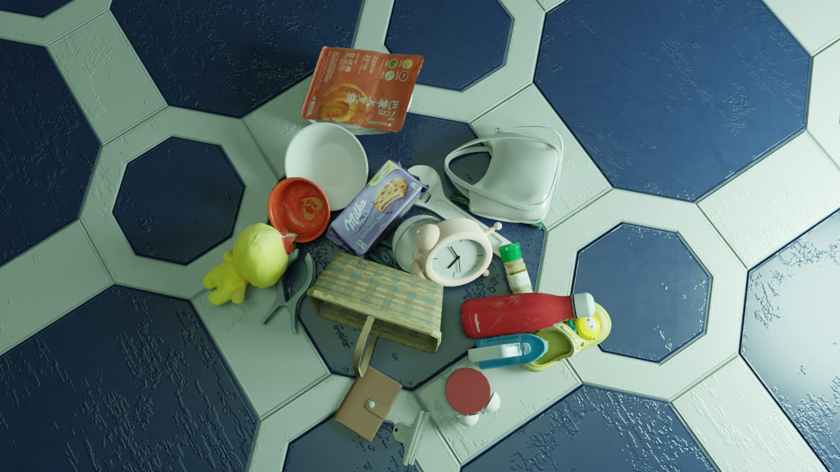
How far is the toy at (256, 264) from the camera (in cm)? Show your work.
Opposite edges: (277, 229), (214, 305)
Real span ~ 18.9 cm
Span in pixels = sqrt((277 - 214)**2 + (305 - 229)**2) = 99 px
Focal length ~ 600 px
Depth = focal length * real span / span in pixels = 600 * 18.9 / 99 = 114.5 cm
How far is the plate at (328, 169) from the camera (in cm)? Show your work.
Opposite edges: (293, 136), (363, 188)
Real span ~ 17.3 cm
Span in pixels = sqrt((363 - 293)**2 + (188 - 136)**2) = 87 px
Depth = focal length * real span / span in pixels = 600 * 17.3 / 87 = 119.3 cm
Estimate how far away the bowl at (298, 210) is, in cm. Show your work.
Opposite edges: (298, 177), (298, 243)
Real span ~ 13.0 cm
Span in pixels = 243 - 177 = 66 px
Depth = focal length * real span / span in pixels = 600 * 13.0 / 66 = 118.2 cm
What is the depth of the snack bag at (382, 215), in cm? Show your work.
Opposite edges: (408, 172), (340, 246)
Real span ~ 19.6 cm
Span in pixels = sqrt((408 - 340)**2 + (246 - 172)**2) = 100 px
Depth = focal length * real span / span in pixels = 600 * 19.6 / 100 = 117.6 cm
